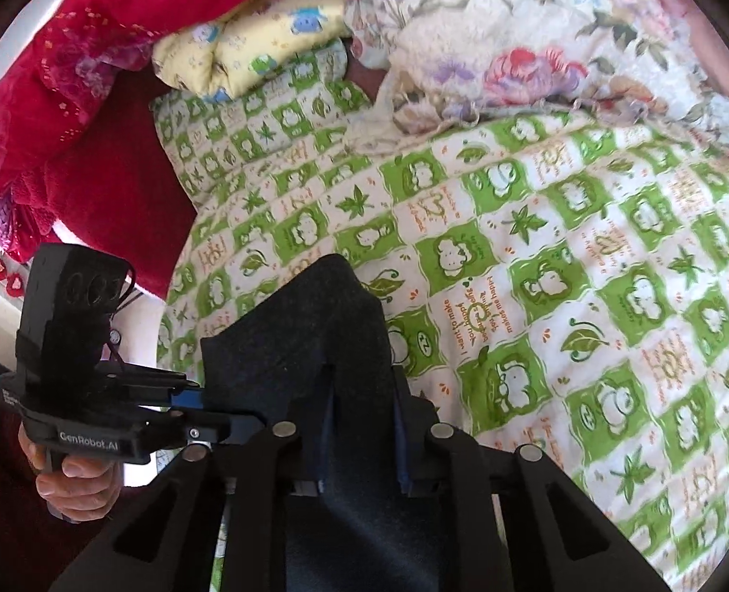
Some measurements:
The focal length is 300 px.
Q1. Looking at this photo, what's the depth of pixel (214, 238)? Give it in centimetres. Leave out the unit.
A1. 25.8

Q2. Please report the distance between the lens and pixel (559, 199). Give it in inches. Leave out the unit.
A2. 5.8

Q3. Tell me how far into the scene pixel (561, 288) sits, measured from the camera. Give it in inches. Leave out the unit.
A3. 5.2

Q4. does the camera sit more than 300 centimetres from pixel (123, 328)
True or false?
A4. false

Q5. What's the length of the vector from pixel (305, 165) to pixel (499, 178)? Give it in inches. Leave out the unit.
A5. 6.8

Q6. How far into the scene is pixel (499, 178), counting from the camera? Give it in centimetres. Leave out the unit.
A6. 17.0

